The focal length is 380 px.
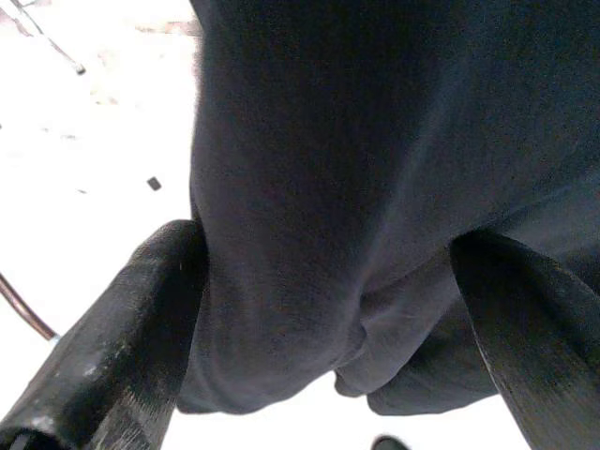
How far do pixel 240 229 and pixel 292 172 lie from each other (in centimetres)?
1.8

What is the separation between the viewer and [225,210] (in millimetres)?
73

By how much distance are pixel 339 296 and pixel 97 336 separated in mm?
47

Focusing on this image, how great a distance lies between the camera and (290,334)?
0.310 ft

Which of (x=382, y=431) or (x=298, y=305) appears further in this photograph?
(x=382, y=431)

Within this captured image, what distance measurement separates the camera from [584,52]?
6.1 cm

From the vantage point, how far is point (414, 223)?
81 mm

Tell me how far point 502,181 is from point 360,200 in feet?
0.117

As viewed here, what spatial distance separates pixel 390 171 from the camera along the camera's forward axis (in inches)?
2.45

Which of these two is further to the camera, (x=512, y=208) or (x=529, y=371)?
(x=512, y=208)

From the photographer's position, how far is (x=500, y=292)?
0.079 meters

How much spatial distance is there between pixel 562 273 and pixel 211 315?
7.8 centimetres

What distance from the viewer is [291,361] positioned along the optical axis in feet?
0.353

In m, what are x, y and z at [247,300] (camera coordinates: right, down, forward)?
(-0.013, 0.017, 0.088)

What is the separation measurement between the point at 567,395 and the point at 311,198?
0.168 ft

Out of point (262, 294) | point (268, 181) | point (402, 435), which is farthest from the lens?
point (402, 435)

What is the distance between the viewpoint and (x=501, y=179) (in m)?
0.079

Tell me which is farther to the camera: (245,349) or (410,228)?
(245,349)

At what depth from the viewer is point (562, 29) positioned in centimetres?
5.8

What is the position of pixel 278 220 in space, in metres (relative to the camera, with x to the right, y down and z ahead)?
(-0.004, -0.001, 0.068)

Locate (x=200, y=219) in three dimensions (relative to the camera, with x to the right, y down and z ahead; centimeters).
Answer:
(-2.3, -0.1, 8.5)

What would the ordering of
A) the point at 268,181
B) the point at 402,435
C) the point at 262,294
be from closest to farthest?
the point at 268,181
the point at 262,294
the point at 402,435
